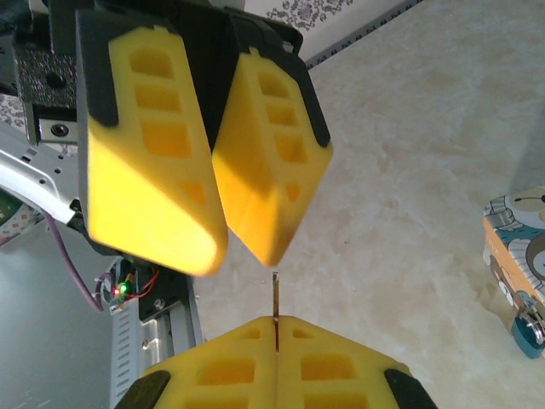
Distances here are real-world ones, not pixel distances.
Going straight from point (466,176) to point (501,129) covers 7.8 cm.
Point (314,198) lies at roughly 43.8 cm from the camera.
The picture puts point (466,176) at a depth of 36.6 cm.
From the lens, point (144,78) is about 8.2 cm away.
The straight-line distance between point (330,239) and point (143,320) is 25.7 cm.
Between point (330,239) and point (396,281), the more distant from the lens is point (330,239).
